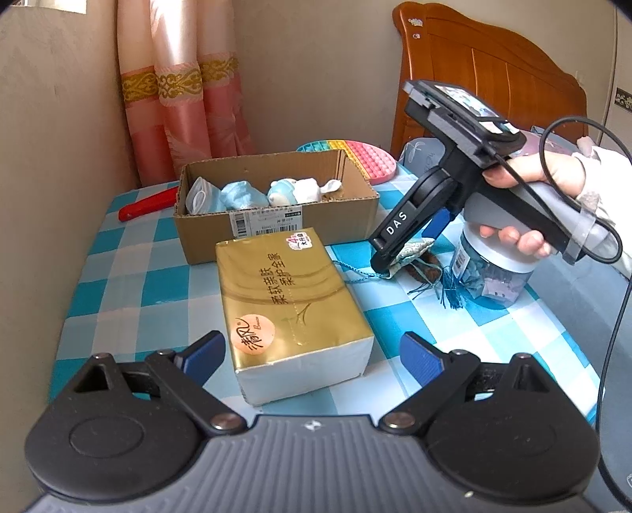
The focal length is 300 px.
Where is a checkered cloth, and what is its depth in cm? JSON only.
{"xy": [139, 300], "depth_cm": 27.7}
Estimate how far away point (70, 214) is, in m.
0.286
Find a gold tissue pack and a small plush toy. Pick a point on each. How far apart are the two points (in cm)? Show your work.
Gold tissue pack: at (299, 334), depth: about 18.7 cm
Small plush toy: at (288, 191), depth: about 36.2 cm
Gap in the image plane: about 13.9 cm
Depth gap = 36.2 - 18.7 = 17.5 cm
Distance = sqrt(gap in the image plane^2 + depth gap^2) = sqrt(13.9^2 + 17.5^2) = 22.3 cm
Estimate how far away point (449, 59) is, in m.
0.902
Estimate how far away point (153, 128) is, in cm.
50.7
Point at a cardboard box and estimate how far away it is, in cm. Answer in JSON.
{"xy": [345, 218], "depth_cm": 32.8}
